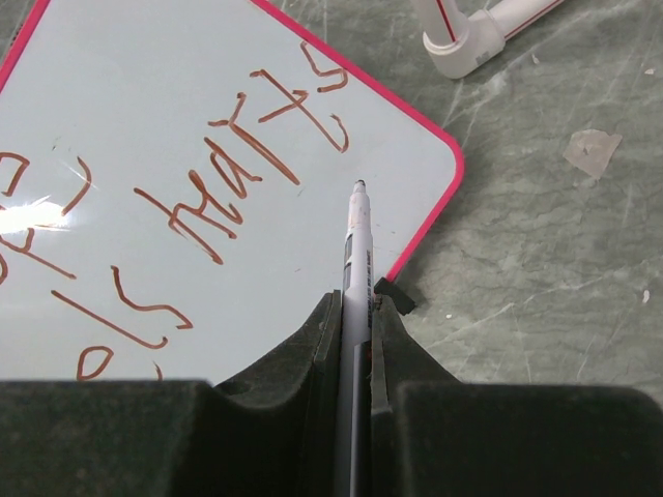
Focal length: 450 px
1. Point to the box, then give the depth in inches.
I don't see the box anywhere in the frame.
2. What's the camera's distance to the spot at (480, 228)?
12.7 in
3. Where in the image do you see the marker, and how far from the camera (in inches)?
(356, 249), 6.1 in
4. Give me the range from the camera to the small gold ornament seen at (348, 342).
The camera can't see the small gold ornament from here.
